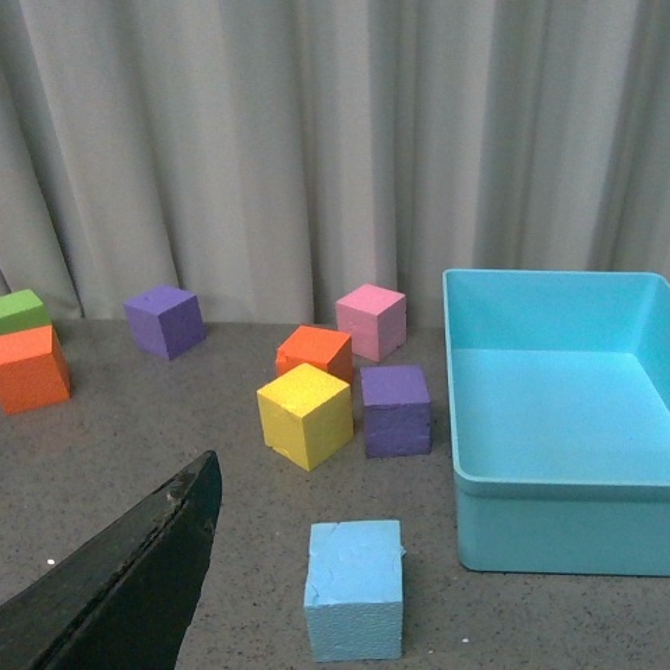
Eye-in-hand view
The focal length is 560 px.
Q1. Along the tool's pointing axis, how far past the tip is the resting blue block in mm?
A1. 134 mm

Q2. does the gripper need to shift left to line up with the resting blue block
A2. yes

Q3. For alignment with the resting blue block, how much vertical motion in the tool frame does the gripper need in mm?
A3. down by 218 mm

